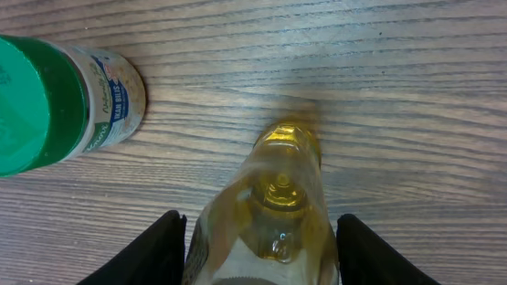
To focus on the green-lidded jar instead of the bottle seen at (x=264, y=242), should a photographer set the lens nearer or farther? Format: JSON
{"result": "farther"}
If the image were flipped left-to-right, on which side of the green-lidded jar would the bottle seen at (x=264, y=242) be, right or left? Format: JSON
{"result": "left"}
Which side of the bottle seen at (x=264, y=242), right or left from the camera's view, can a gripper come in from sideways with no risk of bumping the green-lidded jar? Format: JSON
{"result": "right"}
